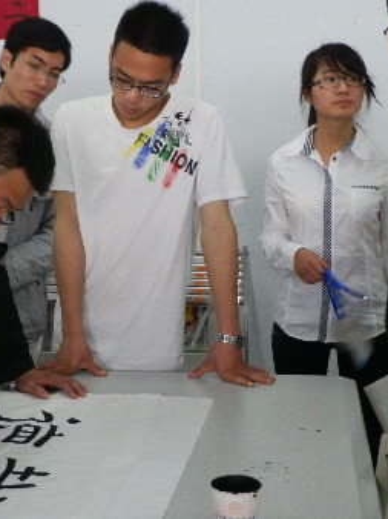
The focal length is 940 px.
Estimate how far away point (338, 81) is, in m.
2.50
